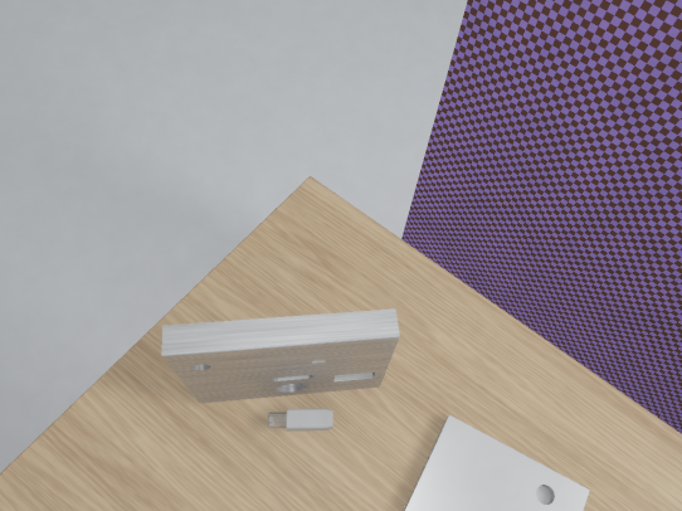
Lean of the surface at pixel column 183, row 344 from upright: 90 deg
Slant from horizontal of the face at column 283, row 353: 89 deg
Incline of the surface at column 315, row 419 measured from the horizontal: 2 deg
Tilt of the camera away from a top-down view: 29 deg
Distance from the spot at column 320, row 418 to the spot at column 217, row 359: 0.12 m
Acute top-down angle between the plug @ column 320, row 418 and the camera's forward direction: 85 deg
